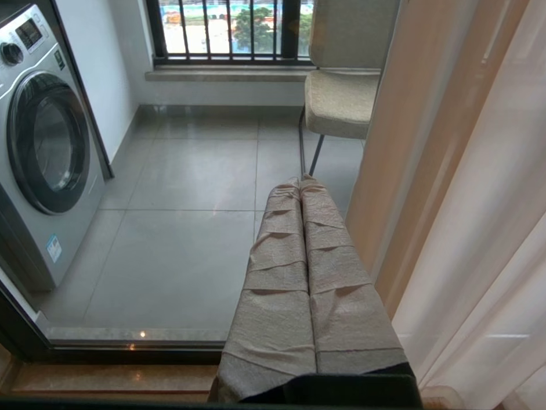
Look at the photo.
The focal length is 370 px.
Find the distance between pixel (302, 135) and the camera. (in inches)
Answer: 71.3 inches
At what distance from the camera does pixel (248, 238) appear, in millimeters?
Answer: 1411 millimeters
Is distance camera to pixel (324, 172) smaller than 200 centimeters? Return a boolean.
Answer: true
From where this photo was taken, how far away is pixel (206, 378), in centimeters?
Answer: 104.4 centimeters
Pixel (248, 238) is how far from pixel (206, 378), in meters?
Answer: 0.523 meters
